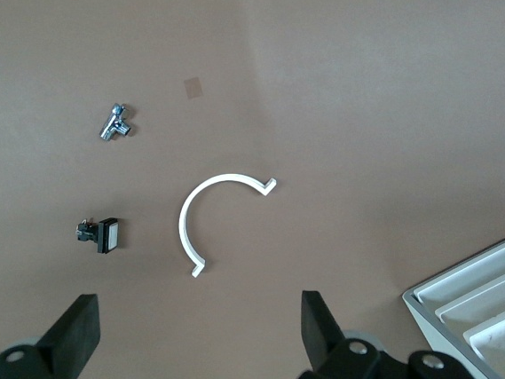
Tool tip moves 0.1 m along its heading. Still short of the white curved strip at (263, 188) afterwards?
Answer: Yes
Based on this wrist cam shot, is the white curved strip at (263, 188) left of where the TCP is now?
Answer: No
